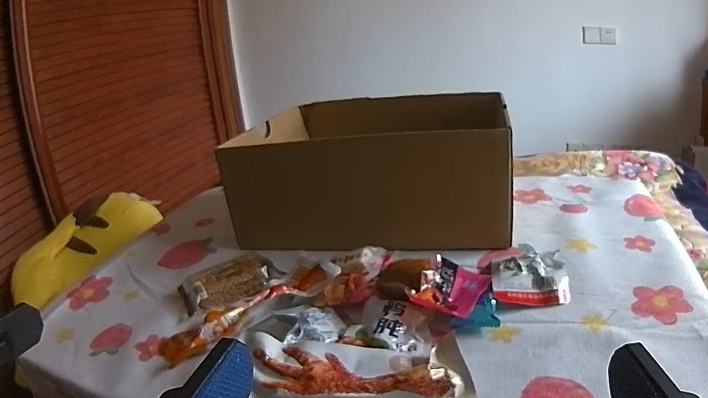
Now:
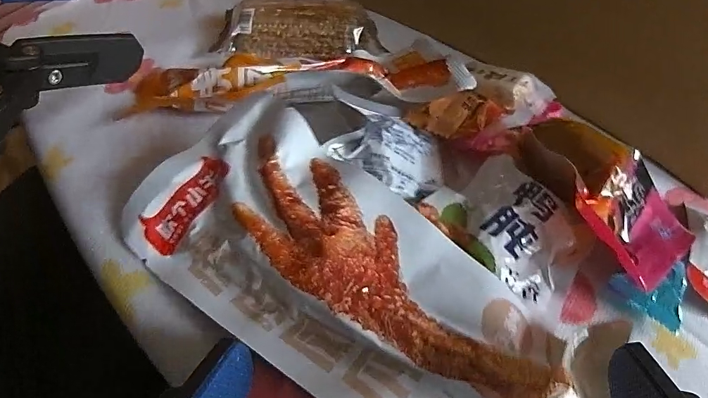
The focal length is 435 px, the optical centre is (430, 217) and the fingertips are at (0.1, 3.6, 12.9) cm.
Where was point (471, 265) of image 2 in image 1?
[375, 351]
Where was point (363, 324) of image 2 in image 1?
[345, 392]
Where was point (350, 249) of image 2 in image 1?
[322, 371]
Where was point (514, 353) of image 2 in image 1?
[409, 369]
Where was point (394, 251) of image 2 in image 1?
[339, 363]
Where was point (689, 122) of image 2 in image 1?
[468, 217]
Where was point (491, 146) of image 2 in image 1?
[363, 295]
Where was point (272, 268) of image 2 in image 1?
[297, 395]
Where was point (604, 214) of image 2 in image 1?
[429, 296]
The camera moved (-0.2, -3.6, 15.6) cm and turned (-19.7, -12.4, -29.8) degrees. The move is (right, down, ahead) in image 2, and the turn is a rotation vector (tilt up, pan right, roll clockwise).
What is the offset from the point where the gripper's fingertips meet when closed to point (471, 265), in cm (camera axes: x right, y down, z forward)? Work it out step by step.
Match in image 1: (375, 351)
Lens distortion: small
Corrected for the turn = (375, 351) rotated by (19.7, 12.4, 29.8) degrees = (448, 184)
Disparity in y = 184 - 265 = -81 px
Pixels from centre = 184 - 217 = -33 px
Depth = (focal length · move down - pixels from centre · move ahead) / disparity = (435 · (-3.6) - (-33) · 15.6) / (-81) = (-1566 - (-514.8)) / (-81) = -1051.2 / (-81) = 13.0 cm
Right of the camera = (x - centre x) · depth / focal length = (471 - 430) · 13.0 / 435 = 1.2 cm
Down from the camera = (y - centre y) · depth / focal length = (265 - 217) · 13.0 / 435 = 1.4 cm
From the fingertips = (right, down, depth) - fingertips = (1.2, 1.4, 13.0) - (0.1, 3.6, 12.9) = (1.1, -2.2, 0.1) cm
Between the fingers? no
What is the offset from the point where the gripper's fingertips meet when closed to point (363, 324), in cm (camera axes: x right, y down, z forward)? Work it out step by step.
Match in image 1: (345, 392)
Lens distortion: small
Corrected for the turn = (345, 392) rotated by (19.7, 12.4, 29.8) degrees = (407, 201)
Disparity in y = 201 - 324 = -123 px
Pixels from centre = 201 - 217 = -16 px
Depth = (focal length · move down - pixels from centre · move ahead) / disparity = (435 · (-3.6) - (-16) · 15.6) / (-123) = (-1566 - (-249.6)) / (-123) = -1316.4 / (-123) = 10.7 cm
Right of the camera = (x - centre x) · depth / focal length = (363 - 430) · 10.7 / 435 = -1.6 cm
Down from the camera = (y - centre y) · depth / focal length = (324 - 217) · 10.7 / 435 = 2.6 cm
From the fingertips = (right, down, depth) - fingertips = (-1.6, 2.6, 10.7) - (0.1, 3.6, 12.9) = (-1.7, -1.0, -2.2) cm
Between the fingers? maybe
